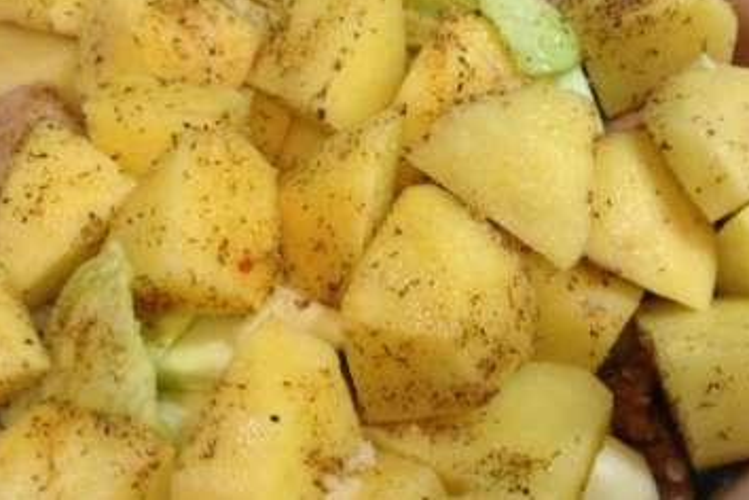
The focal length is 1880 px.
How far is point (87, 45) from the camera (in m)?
0.480
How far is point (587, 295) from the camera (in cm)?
44.4
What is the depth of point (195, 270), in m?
0.435
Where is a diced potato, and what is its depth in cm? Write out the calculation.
Pixel: (434, 312)
Opposite edges: (415, 418), (453, 200)
Span in the image = √((453 − 415)² + (418 − 200)²) = 221 px
True span ≈ 5.0 cm
Distance = focal length × true span ÷ span in the image = 1880 × 5.0 ÷ 221 = 42.5 cm
